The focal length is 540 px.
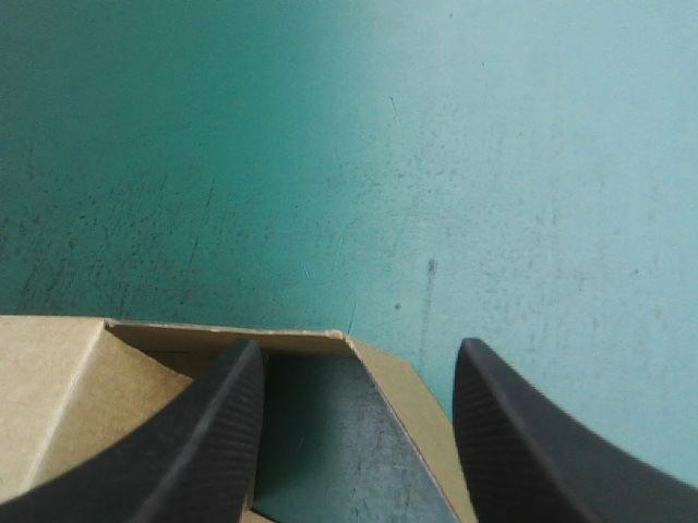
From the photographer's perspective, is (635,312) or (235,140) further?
(235,140)

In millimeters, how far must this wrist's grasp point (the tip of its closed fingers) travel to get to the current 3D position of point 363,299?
272

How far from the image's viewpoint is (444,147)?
415 mm

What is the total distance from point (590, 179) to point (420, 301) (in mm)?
147

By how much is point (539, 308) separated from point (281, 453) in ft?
0.66

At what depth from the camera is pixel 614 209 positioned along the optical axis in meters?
0.37

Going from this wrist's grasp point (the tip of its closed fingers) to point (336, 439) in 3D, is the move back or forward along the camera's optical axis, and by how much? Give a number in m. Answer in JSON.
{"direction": "forward", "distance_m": 0.244}

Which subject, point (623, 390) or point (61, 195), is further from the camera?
point (61, 195)

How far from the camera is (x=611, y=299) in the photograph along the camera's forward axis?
0.35m

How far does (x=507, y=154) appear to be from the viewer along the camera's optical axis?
1.318ft

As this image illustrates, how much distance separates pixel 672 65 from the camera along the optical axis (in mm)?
393

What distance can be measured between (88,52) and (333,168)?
29.0 centimetres

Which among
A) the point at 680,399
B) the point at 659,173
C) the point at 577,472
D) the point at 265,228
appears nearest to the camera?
the point at 577,472

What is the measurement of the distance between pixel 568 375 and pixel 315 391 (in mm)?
168

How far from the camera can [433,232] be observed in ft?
1.30

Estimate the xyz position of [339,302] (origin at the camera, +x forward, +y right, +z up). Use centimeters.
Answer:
(39.7, -0.6, -4.9)

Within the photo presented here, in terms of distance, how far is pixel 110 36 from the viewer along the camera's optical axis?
533mm

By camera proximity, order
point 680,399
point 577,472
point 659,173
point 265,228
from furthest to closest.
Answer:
point 265,228
point 659,173
point 680,399
point 577,472

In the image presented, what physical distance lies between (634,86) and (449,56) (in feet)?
0.45

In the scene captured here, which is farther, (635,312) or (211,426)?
(635,312)

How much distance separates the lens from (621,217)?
14.52 inches

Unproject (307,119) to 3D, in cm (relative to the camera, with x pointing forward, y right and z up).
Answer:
(45.2, -3.4, 9.8)

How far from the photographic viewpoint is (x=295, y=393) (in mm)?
382

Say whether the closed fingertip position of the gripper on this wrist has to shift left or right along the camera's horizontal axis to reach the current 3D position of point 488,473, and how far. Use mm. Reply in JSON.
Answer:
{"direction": "right", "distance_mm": 24}

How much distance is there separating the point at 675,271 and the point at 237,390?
341mm

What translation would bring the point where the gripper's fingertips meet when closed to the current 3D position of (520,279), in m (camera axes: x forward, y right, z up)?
(0.249, 0.117, 0.002)

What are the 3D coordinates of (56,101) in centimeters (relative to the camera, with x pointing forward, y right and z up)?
(52.1, -27.9, 12.9)
